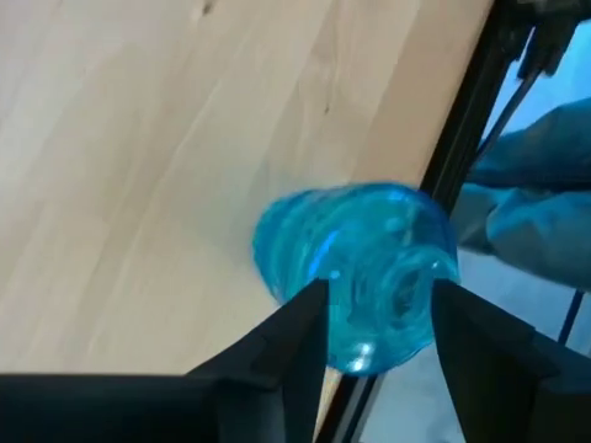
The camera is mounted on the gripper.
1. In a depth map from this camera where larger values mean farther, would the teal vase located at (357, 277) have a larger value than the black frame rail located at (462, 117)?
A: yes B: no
B
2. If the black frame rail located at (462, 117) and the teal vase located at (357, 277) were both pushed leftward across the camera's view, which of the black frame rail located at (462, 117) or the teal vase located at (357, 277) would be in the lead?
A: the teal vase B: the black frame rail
A
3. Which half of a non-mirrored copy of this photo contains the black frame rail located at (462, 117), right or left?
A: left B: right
B
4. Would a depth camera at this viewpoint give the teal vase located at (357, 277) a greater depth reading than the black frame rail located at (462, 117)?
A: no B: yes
A
